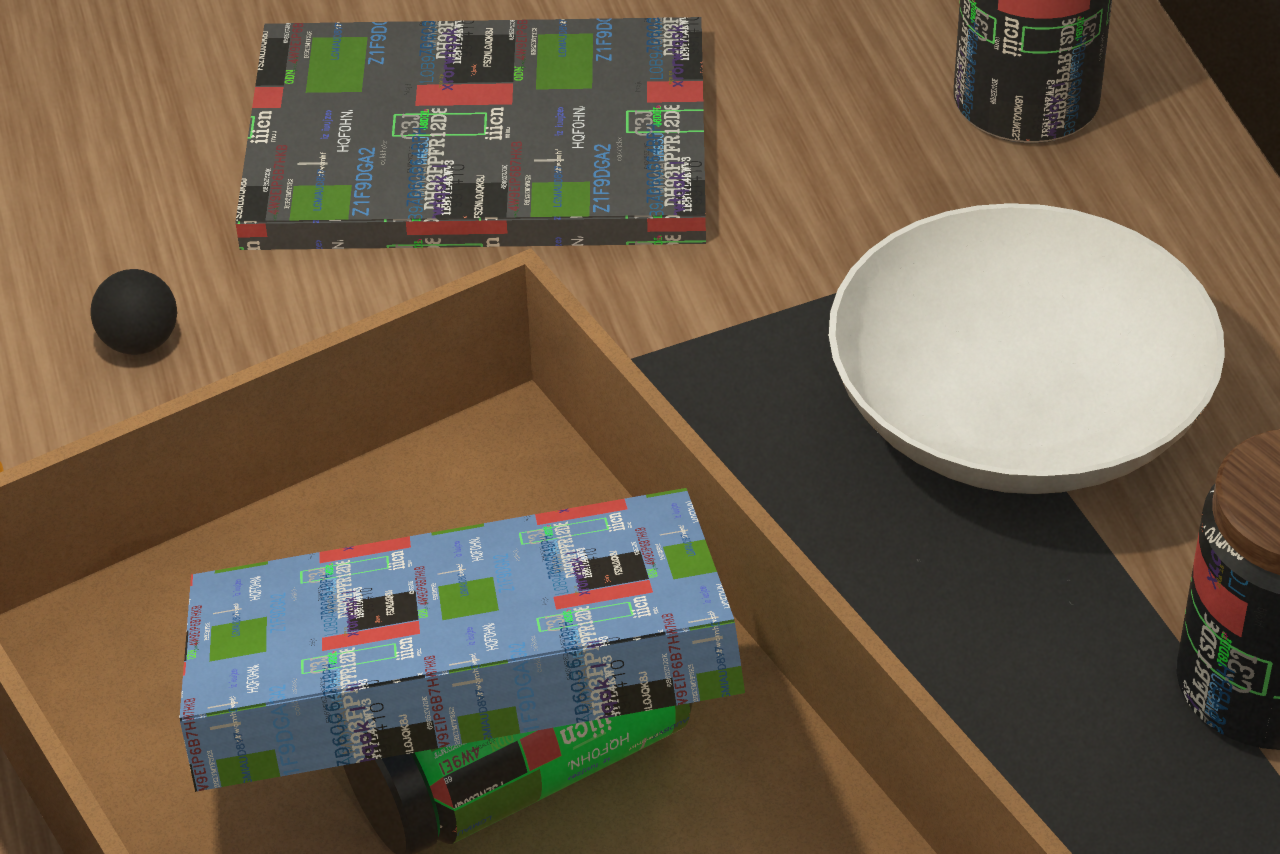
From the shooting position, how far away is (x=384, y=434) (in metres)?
1.33

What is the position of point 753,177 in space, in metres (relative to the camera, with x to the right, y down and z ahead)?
(0.056, -0.124, 1.469)

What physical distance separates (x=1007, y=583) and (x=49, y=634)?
16.18 inches

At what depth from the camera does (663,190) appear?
1.44 m

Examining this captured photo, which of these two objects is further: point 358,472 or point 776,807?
point 358,472

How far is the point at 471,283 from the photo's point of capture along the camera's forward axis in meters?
1.31

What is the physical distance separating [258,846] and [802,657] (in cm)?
23.3

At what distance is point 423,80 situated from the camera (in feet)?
4.92

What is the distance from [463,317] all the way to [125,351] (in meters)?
0.17

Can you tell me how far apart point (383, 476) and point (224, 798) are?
0.19 m

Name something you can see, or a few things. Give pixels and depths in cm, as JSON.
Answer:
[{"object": "ball", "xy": [133, 311], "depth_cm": 136.1}, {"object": "bowl", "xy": [1025, 346], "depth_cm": 137.4}]

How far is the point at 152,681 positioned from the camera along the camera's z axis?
4.085ft

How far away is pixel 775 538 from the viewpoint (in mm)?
1198

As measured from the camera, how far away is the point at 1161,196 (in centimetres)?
145.3

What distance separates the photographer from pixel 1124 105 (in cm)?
150.2

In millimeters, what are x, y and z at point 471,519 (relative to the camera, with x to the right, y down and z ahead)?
(-74, 41, 1306)

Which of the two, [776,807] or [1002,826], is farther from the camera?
[776,807]

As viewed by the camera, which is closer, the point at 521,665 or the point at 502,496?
the point at 521,665
